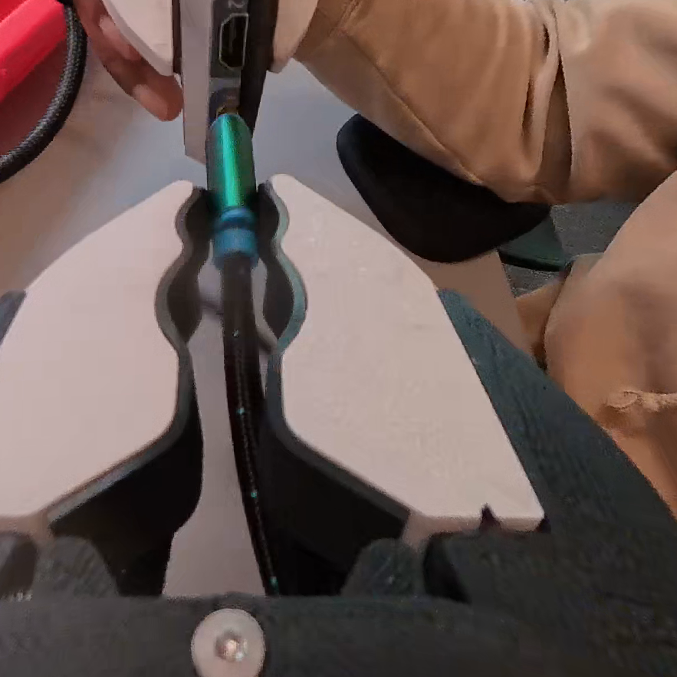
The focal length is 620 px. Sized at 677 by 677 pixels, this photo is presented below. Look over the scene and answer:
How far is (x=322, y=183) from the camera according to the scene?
39.4cm

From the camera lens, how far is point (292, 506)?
78 millimetres

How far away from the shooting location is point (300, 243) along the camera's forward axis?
0.344ft

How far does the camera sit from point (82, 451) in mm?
69

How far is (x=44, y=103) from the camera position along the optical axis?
0.31 meters

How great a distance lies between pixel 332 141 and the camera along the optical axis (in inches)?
16.40

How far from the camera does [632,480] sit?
0.08 metres

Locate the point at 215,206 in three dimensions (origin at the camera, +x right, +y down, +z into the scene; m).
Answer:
(-0.025, -0.027, 0.120)

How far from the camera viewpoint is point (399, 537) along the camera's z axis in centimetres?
7.0

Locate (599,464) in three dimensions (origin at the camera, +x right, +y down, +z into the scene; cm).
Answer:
(2.8, 1.3, 7.9)

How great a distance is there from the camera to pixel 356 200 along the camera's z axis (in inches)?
15.91

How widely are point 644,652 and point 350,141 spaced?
0.38 m

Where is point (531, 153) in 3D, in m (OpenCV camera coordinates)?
(0.122, -0.124, 0.412)
